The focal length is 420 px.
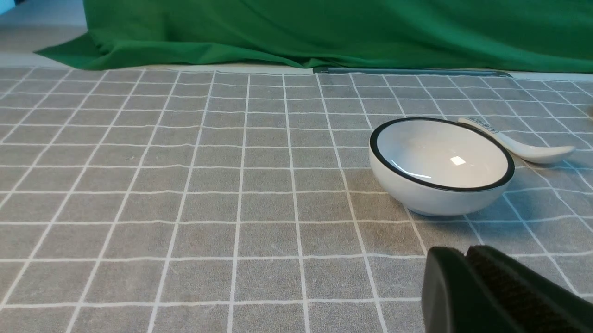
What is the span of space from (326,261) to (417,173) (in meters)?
0.130

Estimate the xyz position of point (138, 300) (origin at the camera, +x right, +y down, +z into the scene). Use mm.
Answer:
(-104, 84, 275)

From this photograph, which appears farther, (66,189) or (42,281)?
(66,189)

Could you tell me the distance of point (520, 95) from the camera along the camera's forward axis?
57.3cm

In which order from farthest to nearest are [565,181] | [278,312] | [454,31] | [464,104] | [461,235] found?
1. [454,31]
2. [464,104]
3. [565,181]
4. [461,235]
5. [278,312]

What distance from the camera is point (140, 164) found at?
15.82 inches

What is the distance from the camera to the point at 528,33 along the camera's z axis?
2.047ft

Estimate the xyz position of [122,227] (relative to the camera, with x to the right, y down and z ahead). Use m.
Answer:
(-0.138, 0.044, 0.330)

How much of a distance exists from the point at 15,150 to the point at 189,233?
223 millimetres

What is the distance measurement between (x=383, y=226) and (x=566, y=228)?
6.03 inches

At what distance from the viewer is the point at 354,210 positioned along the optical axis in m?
0.360

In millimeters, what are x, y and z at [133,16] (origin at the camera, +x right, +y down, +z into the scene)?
(-229, -217, 587)

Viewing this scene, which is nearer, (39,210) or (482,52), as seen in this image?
(39,210)

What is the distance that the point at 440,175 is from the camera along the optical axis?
1.240ft

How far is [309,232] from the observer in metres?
0.334

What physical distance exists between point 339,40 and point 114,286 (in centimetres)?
46.3

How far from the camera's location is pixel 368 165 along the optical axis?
1.368 ft

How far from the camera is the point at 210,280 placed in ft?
0.952

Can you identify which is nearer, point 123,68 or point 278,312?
point 278,312

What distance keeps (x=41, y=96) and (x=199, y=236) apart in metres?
0.331

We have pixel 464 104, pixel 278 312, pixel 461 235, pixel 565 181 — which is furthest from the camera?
pixel 464 104

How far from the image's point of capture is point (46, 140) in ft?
1.413

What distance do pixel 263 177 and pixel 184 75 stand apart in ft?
0.857
